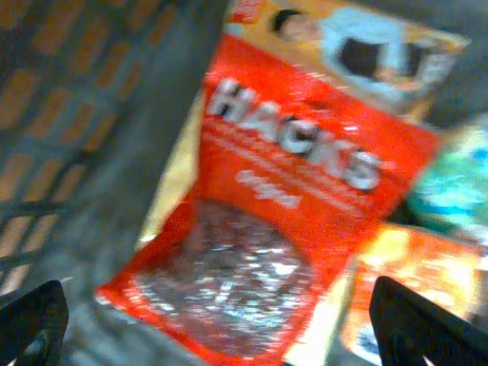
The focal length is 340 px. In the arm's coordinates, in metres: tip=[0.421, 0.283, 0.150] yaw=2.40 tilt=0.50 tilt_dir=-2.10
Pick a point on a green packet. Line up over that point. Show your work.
Green packet: at (476, 200)
Going straight down, the gripper lands at: (235, 250)
Error right in the picture: about 0.121 m
Error up in the picture: about 0.025 m
Picture right, in the arm's axes = (cos(yaw), sin(yaw)) = (cos(2.40), sin(2.40)) = (-0.737, 0.675)
Picture up, in the arm's axes = (-sin(yaw), cos(yaw)) = (-0.675, -0.737)
Move = error right * picture right + error up * picture up = 0.121 * (-0.737, 0.675) + 0.025 * (-0.675, -0.737) = (-0.106, 0.063) m
Goal = tip + move = (0.421, 0.283) + (-0.106, 0.063) = (0.315, 0.346) m
Length of the move = sqrt((-0.106)^2 + 0.063^2) = 0.123 m
Lined up to begin with (within 0.02 m)? 0.123 >= 0.02, so no
